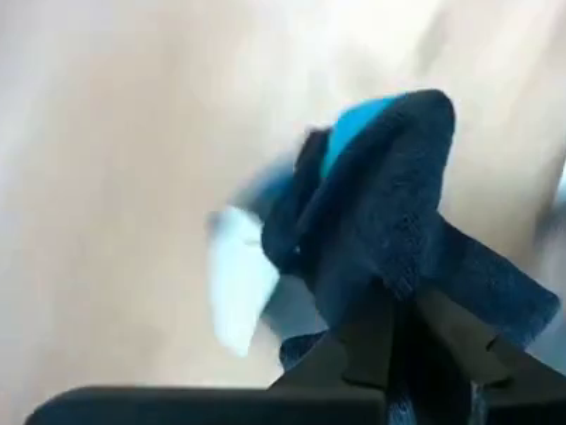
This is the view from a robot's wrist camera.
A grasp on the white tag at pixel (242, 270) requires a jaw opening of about 2.9 centimeters.
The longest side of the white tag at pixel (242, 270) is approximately 6.3 centimeters.
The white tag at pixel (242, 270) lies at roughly 19.2 centimeters from the camera.
